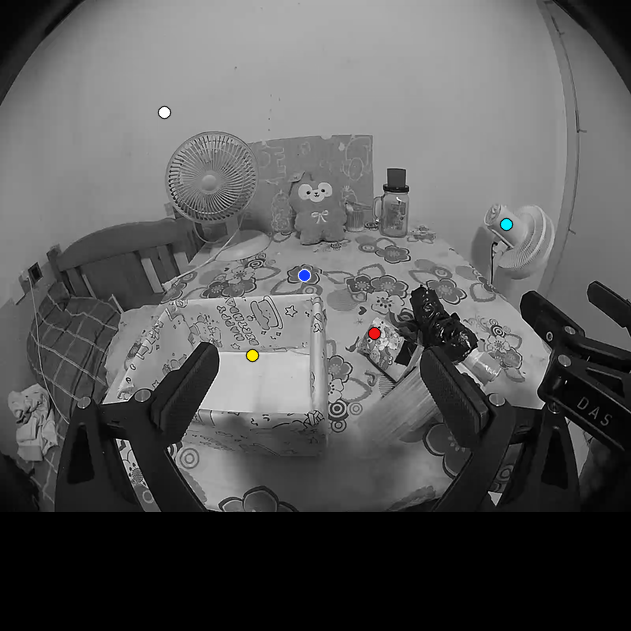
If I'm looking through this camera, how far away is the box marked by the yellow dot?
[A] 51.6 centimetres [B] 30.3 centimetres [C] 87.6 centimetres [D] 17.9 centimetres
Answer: B
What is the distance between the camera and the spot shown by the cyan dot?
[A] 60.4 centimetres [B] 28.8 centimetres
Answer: A
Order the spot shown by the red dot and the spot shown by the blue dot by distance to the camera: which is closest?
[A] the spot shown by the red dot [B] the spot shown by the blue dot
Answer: A
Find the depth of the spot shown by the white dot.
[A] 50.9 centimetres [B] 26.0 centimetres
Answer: A
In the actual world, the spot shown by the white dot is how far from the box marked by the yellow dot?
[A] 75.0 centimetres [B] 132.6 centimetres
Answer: A
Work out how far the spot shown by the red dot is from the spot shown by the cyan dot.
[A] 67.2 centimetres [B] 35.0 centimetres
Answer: A
